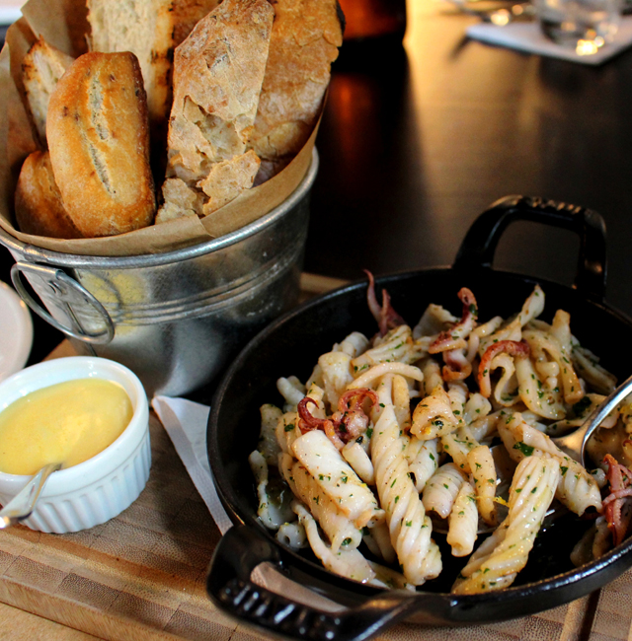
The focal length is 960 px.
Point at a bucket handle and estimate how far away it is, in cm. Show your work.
Location: (57, 288)
Edges: (14, 264), (112, 338)
Apparent size = √((112 - 14)² + (338 - 264)²) = 123 px
Physical size ≈ 5.4 cm
Depth = focal length · physical size / apparent size = 960 · 5.4 / 123 = 42.1 cm
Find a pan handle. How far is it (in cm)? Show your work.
Location: (544, 214)
Edges: (471, 226), (603, 248)
Apparent size = √((603 - 471)² + (248 - 226)²) = 134 px
Physical size ≈ 6.3 cm
Depth = focal length · physical size / apparent size = 960 · 6.3 / 134 = 45.1 cm
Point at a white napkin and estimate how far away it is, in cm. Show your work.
Location: (198, 471)
Edges: (159, 396), (323, 609)
Apparent size = √((323 - 159)² + (609 - 396)²) = 269 px
Physical size ≈ 12.3 cm
Depth = focal length · physical size / apparent size = 960 · 12.3 / 269 = 43.9 cm
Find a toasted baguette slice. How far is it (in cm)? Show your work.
Location: (102, 145)
Edges: (94, 54), (110, 234)
Apparent size = √((110 - 94)² + (234 - 54)²) = 181 px
Physical size ≈ 7.8 cm
Depth = focal length · physical size / apparent size = 960 · 7.8 / 181 = 41.4 cm
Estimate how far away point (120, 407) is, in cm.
41.5
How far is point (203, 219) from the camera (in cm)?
41.4
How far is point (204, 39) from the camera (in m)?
0.406
